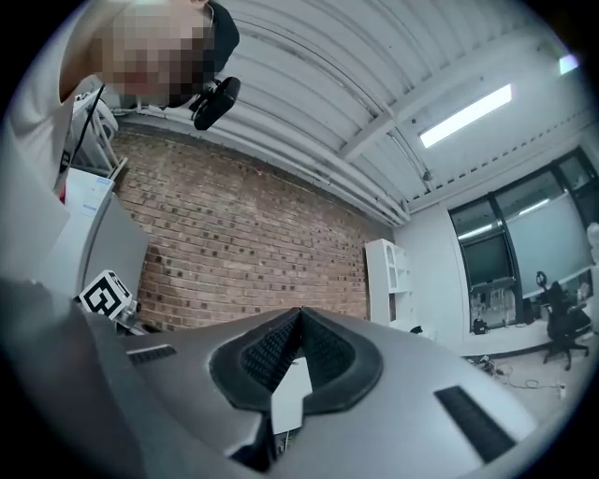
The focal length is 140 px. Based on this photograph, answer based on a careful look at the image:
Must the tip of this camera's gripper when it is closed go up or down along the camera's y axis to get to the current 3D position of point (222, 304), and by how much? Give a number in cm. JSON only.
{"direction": "down", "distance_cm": 38.9}

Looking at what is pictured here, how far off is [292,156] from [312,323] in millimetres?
1495

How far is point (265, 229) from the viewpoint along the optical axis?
3.840 ft

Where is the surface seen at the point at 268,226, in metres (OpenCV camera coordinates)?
(-0.289, -0.103, 1.194)

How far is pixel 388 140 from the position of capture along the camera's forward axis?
139.9 centimetres

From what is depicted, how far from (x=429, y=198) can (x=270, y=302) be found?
3134mm

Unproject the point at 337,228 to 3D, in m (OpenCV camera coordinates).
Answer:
(0.437, -0.123, 1.697)

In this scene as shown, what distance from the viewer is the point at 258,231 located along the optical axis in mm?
1132

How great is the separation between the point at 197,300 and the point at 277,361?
99.7 cm

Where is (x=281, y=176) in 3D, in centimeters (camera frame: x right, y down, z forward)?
(-22.3, -68.1, 145.6)

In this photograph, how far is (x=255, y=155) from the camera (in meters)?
1.337

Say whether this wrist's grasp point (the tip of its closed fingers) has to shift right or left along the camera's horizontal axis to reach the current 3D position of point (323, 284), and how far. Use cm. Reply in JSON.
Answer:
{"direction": "right", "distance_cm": 21.8}

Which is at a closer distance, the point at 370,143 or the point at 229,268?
the point at 229,268

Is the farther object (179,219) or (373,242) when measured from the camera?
(373,242)

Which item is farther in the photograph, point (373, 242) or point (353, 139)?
point (373, 242)

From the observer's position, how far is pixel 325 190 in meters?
1.804

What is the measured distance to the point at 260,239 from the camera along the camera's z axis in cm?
112.4

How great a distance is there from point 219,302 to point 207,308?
0.291ft

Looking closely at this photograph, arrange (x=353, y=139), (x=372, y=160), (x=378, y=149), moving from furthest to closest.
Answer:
(x=372, y=160)
(x=378, y=149)
(x=353, y=139)

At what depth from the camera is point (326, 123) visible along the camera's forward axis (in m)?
1.300

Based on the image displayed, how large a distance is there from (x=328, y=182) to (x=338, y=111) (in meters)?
0.811

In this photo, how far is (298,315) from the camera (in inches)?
3.93

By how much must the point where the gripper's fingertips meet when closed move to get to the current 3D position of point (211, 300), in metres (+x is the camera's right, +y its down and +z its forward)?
(-0.591, 0.357, 0.689)

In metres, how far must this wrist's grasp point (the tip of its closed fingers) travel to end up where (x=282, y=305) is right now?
1.071

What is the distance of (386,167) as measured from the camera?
1.804m

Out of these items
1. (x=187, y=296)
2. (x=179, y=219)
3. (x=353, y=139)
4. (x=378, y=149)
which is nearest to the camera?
(x=187, y=296)

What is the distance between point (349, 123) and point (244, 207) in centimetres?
145.2
